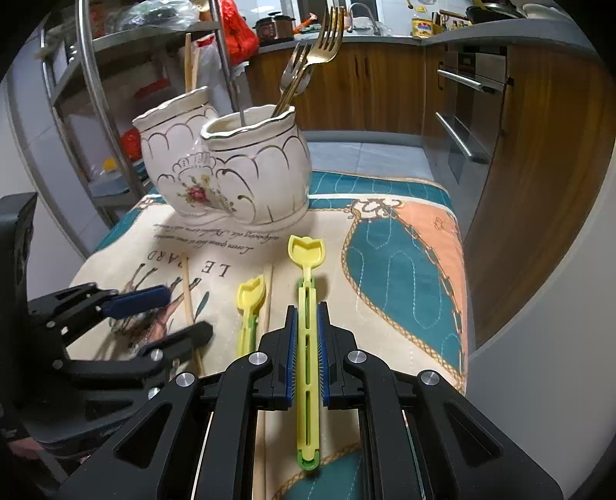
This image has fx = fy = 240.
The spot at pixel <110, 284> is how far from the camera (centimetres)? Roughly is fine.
19 cm
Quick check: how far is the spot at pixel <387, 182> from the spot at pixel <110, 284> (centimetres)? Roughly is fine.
33 cm
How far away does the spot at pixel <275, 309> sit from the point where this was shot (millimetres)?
157 mm
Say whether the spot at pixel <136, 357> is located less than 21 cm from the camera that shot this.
Yep
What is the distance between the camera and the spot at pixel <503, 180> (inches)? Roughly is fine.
15 in
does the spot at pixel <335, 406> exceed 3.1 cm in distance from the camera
Yep
